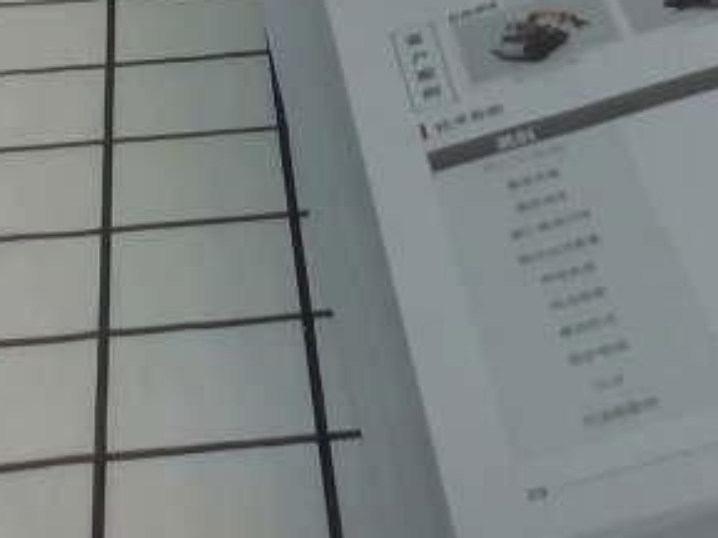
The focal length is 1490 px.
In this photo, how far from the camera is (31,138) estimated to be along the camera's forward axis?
439 millimetres

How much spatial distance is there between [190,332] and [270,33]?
0.443ft

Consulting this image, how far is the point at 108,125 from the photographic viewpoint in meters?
0.442

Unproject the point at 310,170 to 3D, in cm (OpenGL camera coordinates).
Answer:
(-1.4, 2.8, -41.5)

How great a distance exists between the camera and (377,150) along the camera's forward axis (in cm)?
37.3

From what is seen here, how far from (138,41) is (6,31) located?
45 millimetres

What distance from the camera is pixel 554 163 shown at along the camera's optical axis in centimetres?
35.0

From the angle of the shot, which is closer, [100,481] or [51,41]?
[100,481]

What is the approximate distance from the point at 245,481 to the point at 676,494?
0.326 ft

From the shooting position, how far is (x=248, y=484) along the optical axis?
0.332 metres

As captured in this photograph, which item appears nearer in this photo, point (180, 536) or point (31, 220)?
point (180, 536)

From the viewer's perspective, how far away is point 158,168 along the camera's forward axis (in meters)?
0.425

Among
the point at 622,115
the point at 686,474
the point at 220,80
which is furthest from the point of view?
the point at 220,80

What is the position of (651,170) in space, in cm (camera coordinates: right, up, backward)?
(6.7, 2.2, -33.8)

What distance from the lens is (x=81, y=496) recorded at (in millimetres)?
332

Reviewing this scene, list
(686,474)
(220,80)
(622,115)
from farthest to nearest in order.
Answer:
(220,80) → (622,115) → (686,474)

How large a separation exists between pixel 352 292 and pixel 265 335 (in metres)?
0.025

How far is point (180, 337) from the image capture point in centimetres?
37.0

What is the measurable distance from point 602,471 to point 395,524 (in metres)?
0.051

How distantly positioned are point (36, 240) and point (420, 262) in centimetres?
11.7

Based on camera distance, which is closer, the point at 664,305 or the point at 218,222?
the point at 664,305

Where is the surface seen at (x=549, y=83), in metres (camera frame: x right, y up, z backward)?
(0.047, 0.046, -0.370)

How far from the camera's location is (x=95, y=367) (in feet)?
1.192
